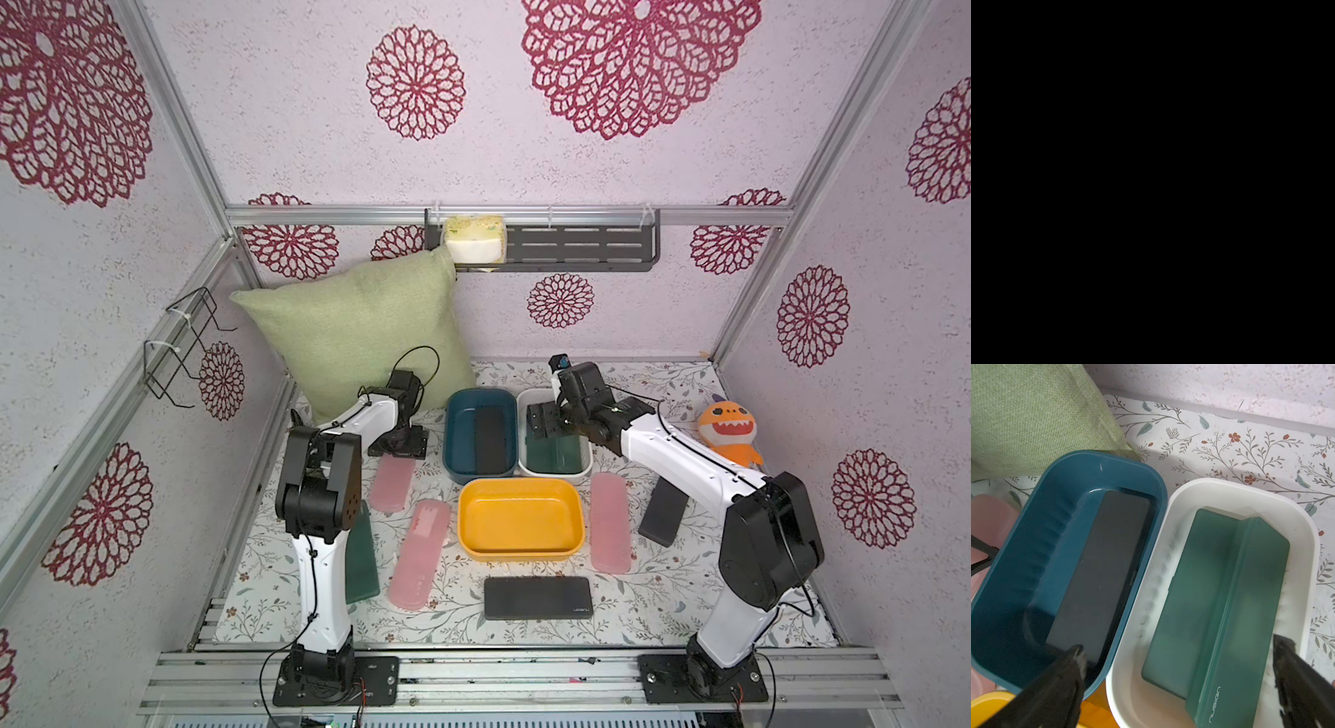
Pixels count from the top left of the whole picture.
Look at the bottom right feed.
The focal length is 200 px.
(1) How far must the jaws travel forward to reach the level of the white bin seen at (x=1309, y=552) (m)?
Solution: Approx. 0.122 metres.
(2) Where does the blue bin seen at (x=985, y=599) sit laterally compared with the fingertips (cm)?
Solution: Left: 21.0 centimetres.
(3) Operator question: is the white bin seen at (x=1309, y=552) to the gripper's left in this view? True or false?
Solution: False.
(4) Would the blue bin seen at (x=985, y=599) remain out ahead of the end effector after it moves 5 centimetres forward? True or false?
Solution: True.
